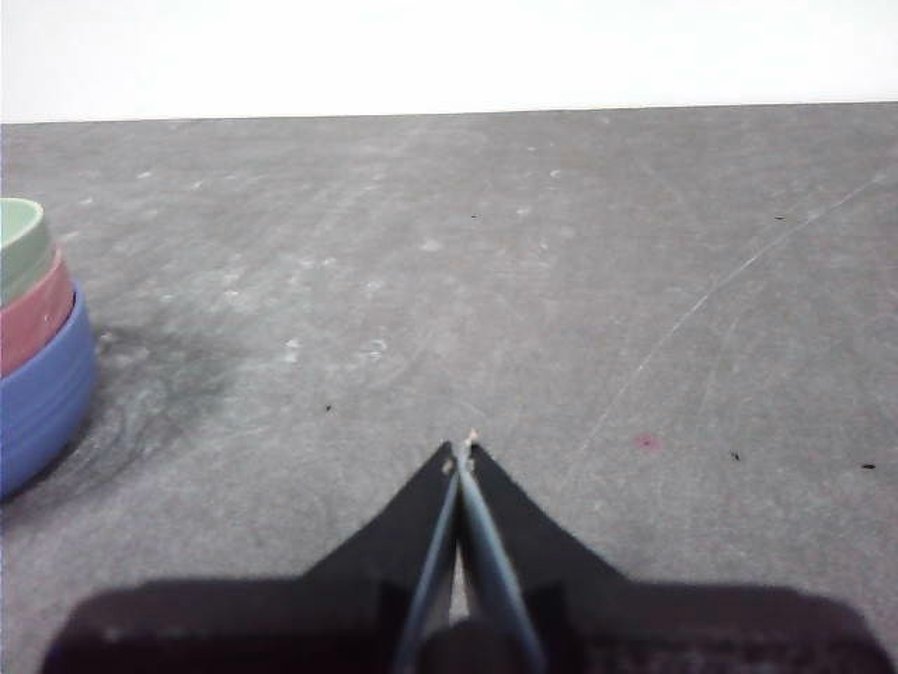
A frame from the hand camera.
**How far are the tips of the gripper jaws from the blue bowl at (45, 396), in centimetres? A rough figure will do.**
22

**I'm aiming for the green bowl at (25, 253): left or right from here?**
left

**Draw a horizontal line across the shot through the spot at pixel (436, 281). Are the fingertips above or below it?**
Below.

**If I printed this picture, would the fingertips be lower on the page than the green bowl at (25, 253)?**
Yes.

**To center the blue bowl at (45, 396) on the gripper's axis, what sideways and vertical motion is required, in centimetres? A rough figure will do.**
left 17, down 5

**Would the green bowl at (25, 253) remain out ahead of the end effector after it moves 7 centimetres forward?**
Yes.

